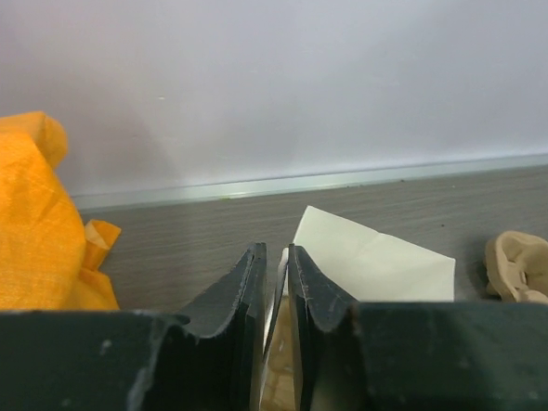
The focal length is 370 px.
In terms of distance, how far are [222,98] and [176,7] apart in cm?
12.0

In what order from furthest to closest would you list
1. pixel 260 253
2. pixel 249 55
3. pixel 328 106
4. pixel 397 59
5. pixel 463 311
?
1. pixel 328 106
2. pixel 397 59
3. pixel 249 55
4. pixel 260 253
5. pixel 463 311

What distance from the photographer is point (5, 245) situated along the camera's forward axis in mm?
208

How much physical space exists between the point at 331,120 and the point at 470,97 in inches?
8.26

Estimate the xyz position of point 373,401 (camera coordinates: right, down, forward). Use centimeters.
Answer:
(0.8, 1.6, 3.0)

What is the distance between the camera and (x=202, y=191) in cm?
57.2

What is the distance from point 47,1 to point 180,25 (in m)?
0.106

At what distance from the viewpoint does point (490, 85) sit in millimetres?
504

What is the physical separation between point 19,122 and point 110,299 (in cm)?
27.4

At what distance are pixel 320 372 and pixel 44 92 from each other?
43.2 cm

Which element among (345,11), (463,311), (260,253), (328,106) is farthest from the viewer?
(328,106)

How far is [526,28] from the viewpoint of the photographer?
42.1cm

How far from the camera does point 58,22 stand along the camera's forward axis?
0.319 m

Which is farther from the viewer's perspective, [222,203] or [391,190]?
[391,190]

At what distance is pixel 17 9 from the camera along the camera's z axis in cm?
30.4

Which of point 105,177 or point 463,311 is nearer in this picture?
point 463,311

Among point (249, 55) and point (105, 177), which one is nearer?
point (249, 55)

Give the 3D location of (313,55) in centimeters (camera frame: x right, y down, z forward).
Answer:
(4.4, -16.6, 40.1)

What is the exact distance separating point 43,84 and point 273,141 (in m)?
0.280

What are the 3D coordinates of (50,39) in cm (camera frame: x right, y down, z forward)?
(-20.1, -14.9, 33.1)

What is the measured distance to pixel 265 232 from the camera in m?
0.544

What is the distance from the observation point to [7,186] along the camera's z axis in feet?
0.693

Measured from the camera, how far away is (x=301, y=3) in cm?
34.4
